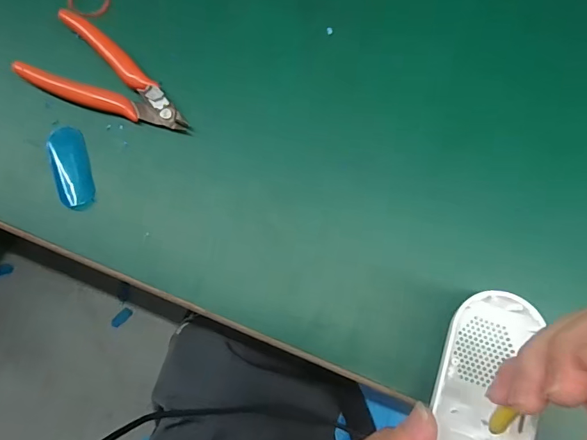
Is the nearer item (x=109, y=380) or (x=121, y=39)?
(x=121, y=39)

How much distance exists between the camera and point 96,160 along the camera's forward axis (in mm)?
263

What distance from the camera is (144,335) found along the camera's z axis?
0.998 m

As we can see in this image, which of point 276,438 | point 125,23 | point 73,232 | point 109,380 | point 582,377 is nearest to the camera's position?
point 582,377

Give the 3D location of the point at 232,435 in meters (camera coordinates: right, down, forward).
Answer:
(-0.060, 0.205, 0.390)

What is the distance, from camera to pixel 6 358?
992mm

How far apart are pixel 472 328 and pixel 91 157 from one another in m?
0.263

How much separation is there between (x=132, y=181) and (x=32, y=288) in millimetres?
942

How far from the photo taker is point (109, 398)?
3.105ft

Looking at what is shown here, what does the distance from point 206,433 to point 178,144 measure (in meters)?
0.284

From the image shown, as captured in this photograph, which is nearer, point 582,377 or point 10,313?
point 582,377

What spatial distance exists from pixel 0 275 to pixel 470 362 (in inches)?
44.79

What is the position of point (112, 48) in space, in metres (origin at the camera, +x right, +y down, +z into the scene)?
(-0.123, -0.116, 0.266)

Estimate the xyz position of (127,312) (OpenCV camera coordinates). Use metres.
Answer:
(-0.413, 0.228, 0.988)

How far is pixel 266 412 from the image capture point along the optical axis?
400mm

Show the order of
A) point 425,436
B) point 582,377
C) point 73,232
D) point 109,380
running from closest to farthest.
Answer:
point 582,377 → point 425,436 → point 73,232 → point 109,380

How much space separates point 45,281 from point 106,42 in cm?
91.9

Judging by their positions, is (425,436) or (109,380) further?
(109,380)

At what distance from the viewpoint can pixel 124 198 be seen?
0.261 m

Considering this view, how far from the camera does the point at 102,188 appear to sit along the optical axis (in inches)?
10.29

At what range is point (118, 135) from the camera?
267 mm

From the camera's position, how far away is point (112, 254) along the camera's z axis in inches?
9.86

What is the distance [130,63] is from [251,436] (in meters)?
0.342
